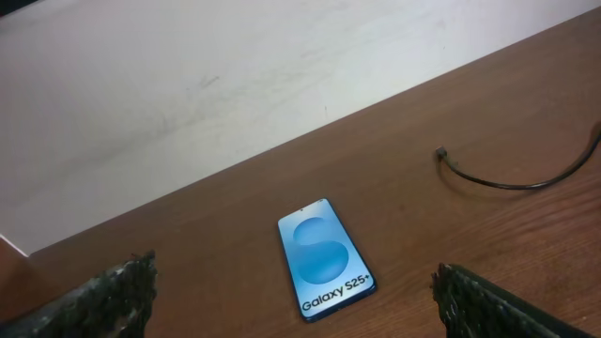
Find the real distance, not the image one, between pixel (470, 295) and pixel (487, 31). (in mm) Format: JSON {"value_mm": 698}
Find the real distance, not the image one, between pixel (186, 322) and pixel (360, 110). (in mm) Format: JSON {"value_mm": 488}
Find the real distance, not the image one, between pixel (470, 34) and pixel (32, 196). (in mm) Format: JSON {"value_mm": 932}
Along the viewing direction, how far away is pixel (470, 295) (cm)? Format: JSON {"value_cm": 7.7}
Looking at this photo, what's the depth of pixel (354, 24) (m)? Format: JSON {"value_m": 0.559}
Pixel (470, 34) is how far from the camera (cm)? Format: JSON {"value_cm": 60.4}
